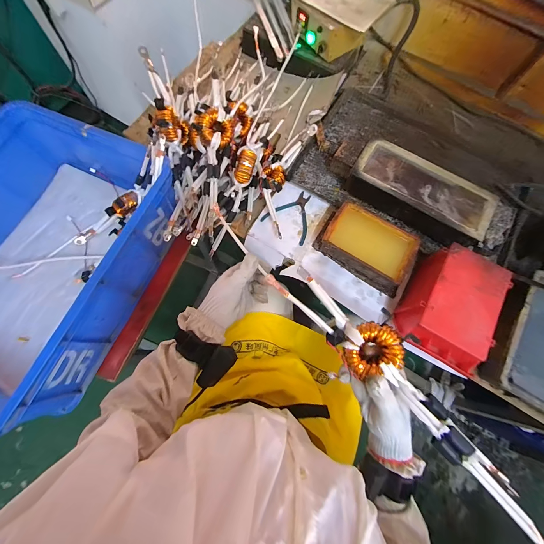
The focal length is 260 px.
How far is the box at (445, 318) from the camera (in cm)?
54.9
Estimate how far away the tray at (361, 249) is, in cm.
62.1
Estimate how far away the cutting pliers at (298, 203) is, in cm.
67.6
